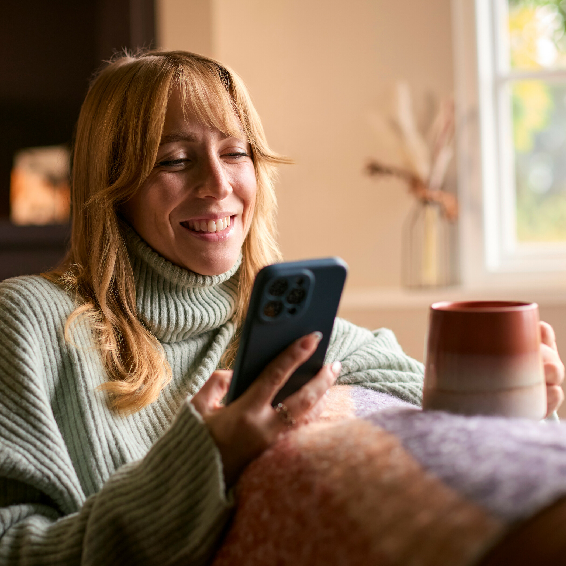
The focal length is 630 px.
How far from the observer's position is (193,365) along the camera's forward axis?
3.44ft

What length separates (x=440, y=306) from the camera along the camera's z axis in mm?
635

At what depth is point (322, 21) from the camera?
241 cm

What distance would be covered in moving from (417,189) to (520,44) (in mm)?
774

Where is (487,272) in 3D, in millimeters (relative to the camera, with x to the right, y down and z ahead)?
(803, -40, 2461)

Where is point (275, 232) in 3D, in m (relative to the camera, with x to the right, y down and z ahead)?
(-0.02, -0.11, 1.36)

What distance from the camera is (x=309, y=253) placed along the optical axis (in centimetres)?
245

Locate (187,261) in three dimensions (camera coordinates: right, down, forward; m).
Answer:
(-0.16, -0.04, 1.02)

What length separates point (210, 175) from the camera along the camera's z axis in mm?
1003

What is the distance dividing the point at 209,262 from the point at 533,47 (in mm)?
2103

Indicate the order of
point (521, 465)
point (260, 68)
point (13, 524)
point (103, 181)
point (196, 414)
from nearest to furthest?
point (521, 465), point (196, 414), point (13, 524), point (103, 181), point (260, 68)

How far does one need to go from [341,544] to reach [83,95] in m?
2.64

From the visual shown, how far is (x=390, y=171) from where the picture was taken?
2400 millimetres

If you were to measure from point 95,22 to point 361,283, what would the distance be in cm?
158

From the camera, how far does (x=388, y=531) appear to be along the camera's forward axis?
41 centimetres

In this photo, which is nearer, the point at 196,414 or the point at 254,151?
the point at 196,414

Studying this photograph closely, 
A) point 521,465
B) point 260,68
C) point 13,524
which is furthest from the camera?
point 260,68

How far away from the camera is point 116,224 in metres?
1.04

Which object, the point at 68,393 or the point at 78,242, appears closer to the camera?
the point at 68,393

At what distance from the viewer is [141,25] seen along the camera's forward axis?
242cm

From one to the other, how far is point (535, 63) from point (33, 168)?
2196 mm

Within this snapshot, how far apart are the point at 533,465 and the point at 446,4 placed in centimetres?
231
